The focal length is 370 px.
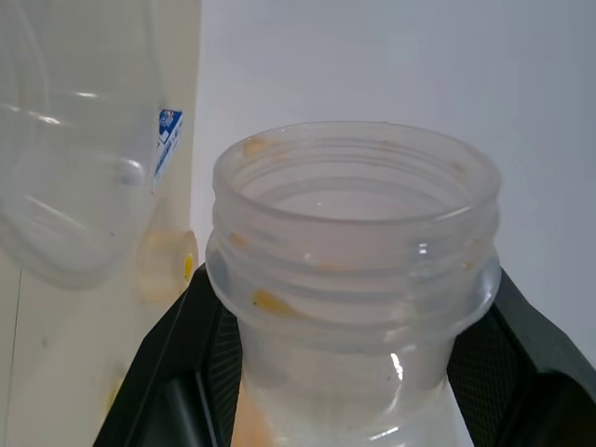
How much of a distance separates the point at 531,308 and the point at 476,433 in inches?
1.02

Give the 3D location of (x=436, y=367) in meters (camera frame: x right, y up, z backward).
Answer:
(0.029, -0.029, -0.075)

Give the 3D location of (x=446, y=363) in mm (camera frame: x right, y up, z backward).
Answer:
(32, -29, -76)

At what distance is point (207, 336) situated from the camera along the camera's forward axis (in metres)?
0.06

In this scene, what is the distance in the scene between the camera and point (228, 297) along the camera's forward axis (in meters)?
0.07

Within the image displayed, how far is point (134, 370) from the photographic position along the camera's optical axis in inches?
2.39

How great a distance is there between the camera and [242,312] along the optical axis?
0.223 ft

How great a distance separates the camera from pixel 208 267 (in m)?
0.07

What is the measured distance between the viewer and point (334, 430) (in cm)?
8.3

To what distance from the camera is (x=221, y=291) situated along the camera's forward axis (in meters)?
0.07

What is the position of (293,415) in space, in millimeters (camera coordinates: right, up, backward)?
(0, -44, -83)

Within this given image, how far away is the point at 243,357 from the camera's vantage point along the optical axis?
75 millimetres

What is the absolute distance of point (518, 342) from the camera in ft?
0.20
